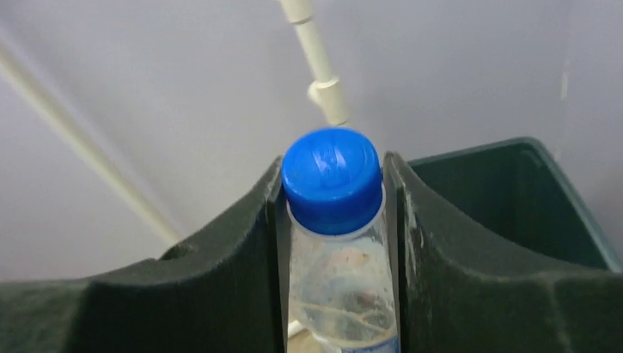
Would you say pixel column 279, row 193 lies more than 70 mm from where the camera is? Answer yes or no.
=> Yes.
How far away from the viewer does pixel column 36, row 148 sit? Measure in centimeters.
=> Roughly 52 cm from the viewpoint.
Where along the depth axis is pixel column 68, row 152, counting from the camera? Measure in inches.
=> I'd say 21 in.
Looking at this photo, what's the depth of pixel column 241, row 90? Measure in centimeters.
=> The camera is 50 cm from pixel column 241, row 90.
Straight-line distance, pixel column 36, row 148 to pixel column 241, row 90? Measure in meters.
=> 0.29 m or so.
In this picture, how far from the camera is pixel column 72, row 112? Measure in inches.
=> Maybe 20 in.
